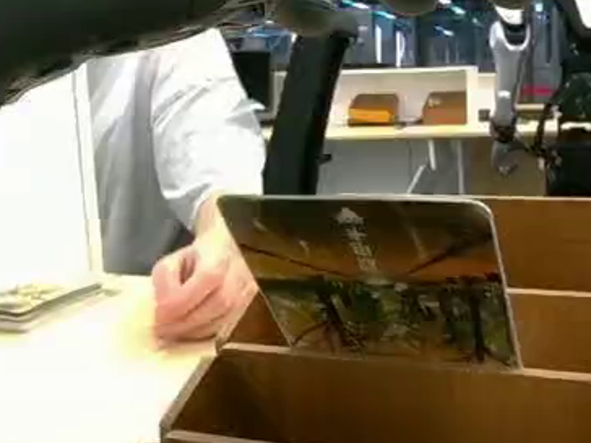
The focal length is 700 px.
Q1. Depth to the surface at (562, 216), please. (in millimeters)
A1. 190 mm.

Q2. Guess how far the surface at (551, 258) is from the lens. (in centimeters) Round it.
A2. 20 cm.

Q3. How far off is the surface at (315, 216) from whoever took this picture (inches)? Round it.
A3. 6 in.

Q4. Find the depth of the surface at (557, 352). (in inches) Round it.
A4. 7 in.

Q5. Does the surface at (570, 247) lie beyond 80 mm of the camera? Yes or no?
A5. Yes.

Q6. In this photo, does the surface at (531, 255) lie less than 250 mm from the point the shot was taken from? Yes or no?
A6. Yes.

